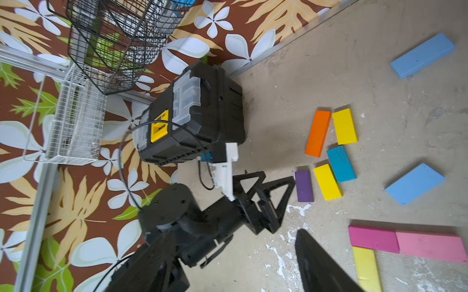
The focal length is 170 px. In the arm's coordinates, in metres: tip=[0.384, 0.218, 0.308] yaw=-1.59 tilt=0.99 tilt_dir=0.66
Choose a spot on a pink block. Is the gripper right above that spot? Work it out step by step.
Pink block: at (379, 239)
Spot straight below the gripper: (346, 206)
Offset right in the image ≈ 0.040 m
Offset up in the image ≈ -0.043 m
Image right, in the arm's axes = (cos(yaw), sin(yaw)) = (cos(-1.59), sin(-1.59)) = (-0.019, -1.000)
Image up, in the arm's axes = (-sin(yaw), cos(yaw)) = (1.000, -0.019)
Move = offset right · image right + offset up · image up = 0.040 · (-0.019, -1.000) + (-0.043) · (1.000, -0.019) = (-0.044, -0.039) m
New position = tip + move = (0.384, 0.218) + (-0.044, -0.039) = (0.340, 0.179) m
Distance to move = √((-0.044)² + (-0.039)²) = 0.059 m
Lined up (within 0.02 m)? 0.059 ≥ 0.02, so no
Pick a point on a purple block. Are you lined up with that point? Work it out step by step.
Purple block: at (303, 175)
Spot straight below the gripper: (346, 206)
Offset right in the image ≈ -0.068 m
Offset up in the image ≈ 0.054 m
Image right, in the arm's axes = (cos(yaw), sin(yaw)) = (cos(-1.59), sin(-1.59)) = (-0.019, -1.000)
Image up, in the arm's axes = (-sin(yaw), cos(yaw)) = (1.000, -0.019)
Move = offset right · image right + offset up · image up = -0.068 · (-0.019, -1.000) + 0.054 · (1.000, -0.019) = (0.055, 0.067) m
New position = tip + move = (0.384, 0.218) + (0.055, 0.067) = (0.439, 0.285) m
Distance to move = √(0.055² + 0.067²) = 0.087 m
Lined up (within 0.02 m)? 0.087 ≥ 0.02, so no
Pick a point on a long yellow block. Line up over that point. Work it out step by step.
Long yellow block: at (364, 256)
Spot straight below the gripper: (346, 206)
Offset right in the image ≈ 0.017 m
Offset up in the image ≈ -0.071 m
Image right, in the arm's axes = (cos(yaw), sin(yaw)) = (cos(-1.59), sin(-1.59)) = (-0.019, -1.000)
Image up, in the arm's axes = (-sin(yaw), cos(yaw)) = (1.000, -0.019)
Move = offset right · image right + offset up · image up = 0.017 · (-0.019, -1.000) + (-0.071) · (1.000, -0.019) = (-0.071, -0.016) m
New position = tip + move = (0.384, 0.218) + (-0.071, -0.016) = (0.313, 0.202) m
Distance to move = √((-0.071)² + (-0.016)²) = 0.073 m
Already lined up (within 0.02 m)? 0.073 ≥ 0.02, so no
